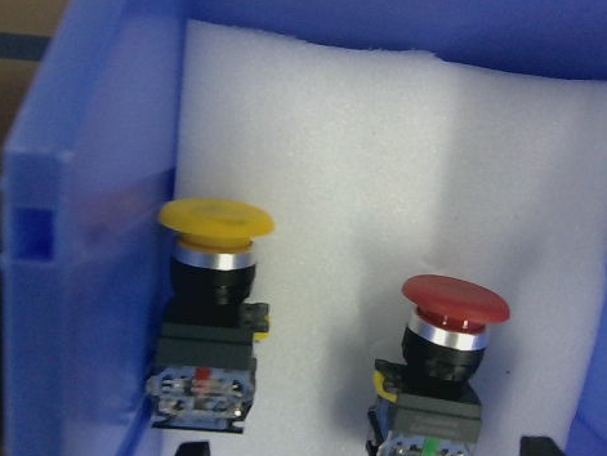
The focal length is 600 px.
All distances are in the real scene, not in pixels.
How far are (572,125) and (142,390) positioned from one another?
184mm

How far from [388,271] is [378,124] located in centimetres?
5.7

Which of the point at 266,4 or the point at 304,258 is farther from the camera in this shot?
the point at 304,258

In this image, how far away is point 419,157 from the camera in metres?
0.226

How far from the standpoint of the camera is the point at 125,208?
0.158m

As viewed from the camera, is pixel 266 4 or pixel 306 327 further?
pixel 306 327

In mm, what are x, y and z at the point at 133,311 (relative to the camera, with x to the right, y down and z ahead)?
(-50, 25, 177)

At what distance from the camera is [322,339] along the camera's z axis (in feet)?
0.776

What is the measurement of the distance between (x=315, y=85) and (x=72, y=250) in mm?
124

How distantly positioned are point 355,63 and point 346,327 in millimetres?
101

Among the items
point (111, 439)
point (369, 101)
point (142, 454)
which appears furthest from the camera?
point (369, 101)

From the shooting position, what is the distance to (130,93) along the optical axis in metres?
0.152

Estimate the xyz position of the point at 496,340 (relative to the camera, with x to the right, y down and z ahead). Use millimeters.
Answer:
(78, 46, 240)

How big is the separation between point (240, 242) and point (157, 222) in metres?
0.028

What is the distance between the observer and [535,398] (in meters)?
0.245

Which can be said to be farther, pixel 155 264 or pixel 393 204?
pixel 393 204

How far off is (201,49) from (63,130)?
0.108 metres

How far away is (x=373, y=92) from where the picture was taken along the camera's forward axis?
221 millimetres

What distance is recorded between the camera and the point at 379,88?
22.1cm

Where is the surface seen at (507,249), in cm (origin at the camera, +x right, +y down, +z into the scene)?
(8.0, 0.8, 23.4)

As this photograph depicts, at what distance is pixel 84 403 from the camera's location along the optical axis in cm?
13.7

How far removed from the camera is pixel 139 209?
0.173 m

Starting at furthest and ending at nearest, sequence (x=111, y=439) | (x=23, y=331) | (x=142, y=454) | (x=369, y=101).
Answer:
(x=369, y=101)
(x=142, y=454)
(x=111, y=439)
(x=23, y=331)
